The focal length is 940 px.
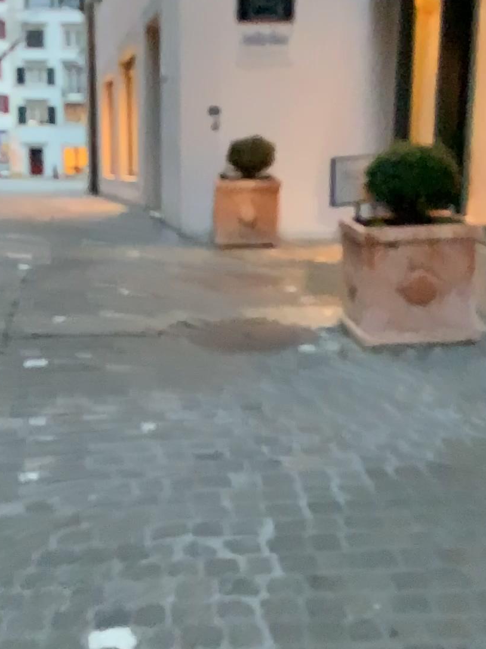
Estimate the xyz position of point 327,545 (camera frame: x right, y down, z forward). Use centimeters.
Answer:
(23, 60, 255)

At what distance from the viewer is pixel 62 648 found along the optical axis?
2.07m

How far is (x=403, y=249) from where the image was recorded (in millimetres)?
4399

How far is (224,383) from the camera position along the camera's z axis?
394 centimetres

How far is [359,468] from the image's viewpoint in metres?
3.04

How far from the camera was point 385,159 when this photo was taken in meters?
4.65

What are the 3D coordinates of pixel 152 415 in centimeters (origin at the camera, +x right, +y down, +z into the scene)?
(-34, 34, 355)

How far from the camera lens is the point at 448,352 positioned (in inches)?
172

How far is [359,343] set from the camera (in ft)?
14.9

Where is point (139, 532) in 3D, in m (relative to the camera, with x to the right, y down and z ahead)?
(-0.29, 0.58, 2.61)

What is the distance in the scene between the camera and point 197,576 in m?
2.38

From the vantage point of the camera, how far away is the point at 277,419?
138 inches
